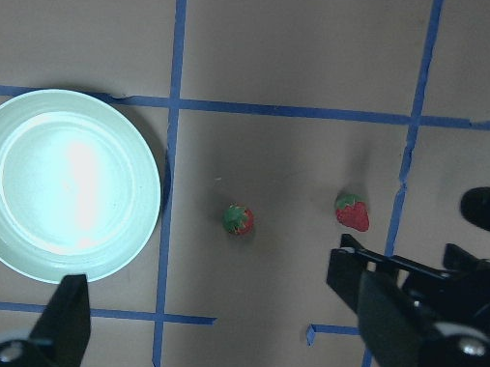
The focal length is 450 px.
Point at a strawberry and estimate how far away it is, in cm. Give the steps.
Location: (351, 211)
Endpoints: (351, 194), (351, 227)
Size in the image = 227 - 194 = 33 px
Physical size ≈ 3.2 cm
Distance = focal length · physical size / size in the image = 450 · 3.2 / 33 = 43.6 cm
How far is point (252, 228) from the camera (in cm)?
47.4
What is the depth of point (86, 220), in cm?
46.7
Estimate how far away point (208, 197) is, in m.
0.47
